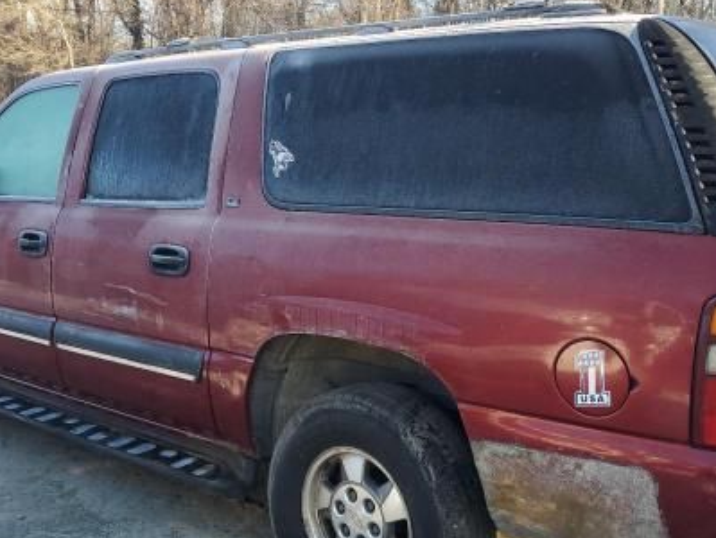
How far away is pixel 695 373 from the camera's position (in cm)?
215

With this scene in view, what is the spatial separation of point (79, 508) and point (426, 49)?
241cm

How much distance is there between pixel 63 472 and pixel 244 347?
164 cm

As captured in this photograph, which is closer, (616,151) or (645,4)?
(616,151)

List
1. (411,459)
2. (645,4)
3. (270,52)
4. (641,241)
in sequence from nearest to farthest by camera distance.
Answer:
(641,241)
(411,459)
(270,52)
(645,4)

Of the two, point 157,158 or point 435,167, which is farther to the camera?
point 157,158

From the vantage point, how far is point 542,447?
240 centimetres

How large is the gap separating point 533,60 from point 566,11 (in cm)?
40

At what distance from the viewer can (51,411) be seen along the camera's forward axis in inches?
163

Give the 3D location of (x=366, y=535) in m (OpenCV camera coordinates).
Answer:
(0.03, 0.84, 2.84)

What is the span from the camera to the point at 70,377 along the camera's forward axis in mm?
3893

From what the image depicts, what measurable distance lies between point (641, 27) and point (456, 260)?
2.63 ft

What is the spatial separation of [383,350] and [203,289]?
2.47 feet

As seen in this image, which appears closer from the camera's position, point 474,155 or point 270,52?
point 474,155

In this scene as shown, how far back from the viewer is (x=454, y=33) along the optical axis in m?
2.77

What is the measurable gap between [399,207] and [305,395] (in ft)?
2.74

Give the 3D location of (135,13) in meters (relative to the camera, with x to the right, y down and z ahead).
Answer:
(-6.20, -7.14, 25.54)

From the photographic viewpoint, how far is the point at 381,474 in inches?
112

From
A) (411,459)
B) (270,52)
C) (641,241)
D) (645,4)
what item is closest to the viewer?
(641,241)

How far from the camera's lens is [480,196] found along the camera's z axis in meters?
2.55

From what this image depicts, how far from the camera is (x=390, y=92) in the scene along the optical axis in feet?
9.32

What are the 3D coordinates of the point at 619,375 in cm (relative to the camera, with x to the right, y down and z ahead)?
(66, 27, 225)

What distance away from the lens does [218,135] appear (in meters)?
3.29
